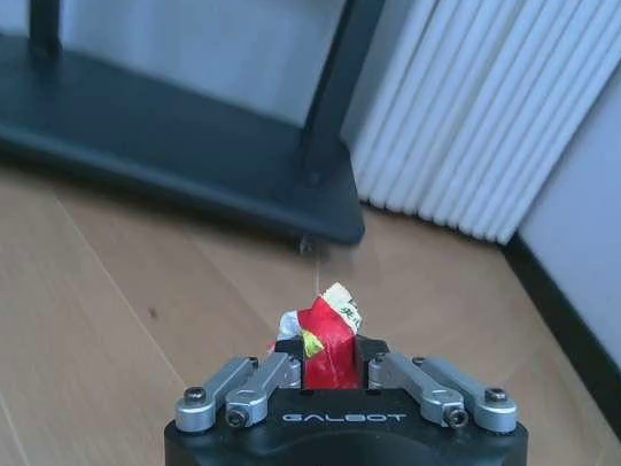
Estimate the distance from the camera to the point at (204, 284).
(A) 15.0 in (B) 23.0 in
B
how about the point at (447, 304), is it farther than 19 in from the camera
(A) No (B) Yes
B
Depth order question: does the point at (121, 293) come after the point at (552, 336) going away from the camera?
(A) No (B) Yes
A
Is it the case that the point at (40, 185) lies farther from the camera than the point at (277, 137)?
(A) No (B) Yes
A
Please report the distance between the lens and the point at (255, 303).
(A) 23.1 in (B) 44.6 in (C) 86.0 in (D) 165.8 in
A
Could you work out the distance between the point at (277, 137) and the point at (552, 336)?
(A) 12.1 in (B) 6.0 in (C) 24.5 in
C
